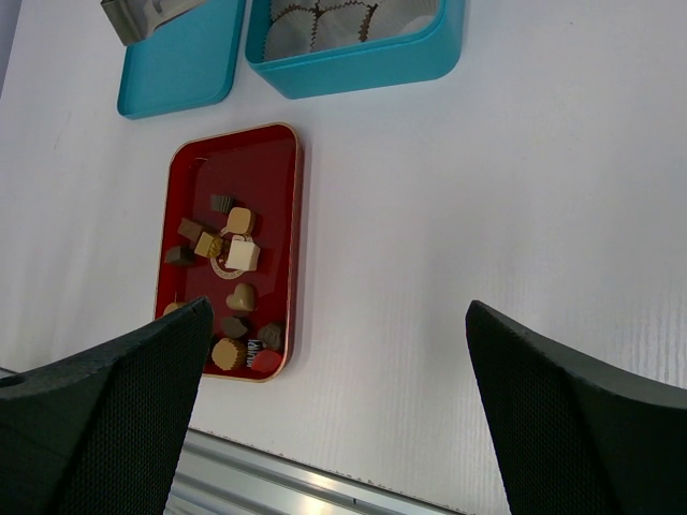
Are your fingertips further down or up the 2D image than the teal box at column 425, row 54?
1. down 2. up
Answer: 1
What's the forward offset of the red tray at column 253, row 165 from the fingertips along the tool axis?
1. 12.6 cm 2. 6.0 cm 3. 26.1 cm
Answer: 3
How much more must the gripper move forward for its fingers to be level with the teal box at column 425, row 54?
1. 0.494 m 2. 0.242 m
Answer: 2
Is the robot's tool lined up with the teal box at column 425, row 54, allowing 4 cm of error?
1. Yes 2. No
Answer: 2
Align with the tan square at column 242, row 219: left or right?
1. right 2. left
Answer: 2
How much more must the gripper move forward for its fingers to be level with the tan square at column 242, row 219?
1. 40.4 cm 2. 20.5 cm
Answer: 2
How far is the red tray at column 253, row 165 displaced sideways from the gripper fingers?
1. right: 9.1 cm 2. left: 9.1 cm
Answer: 2
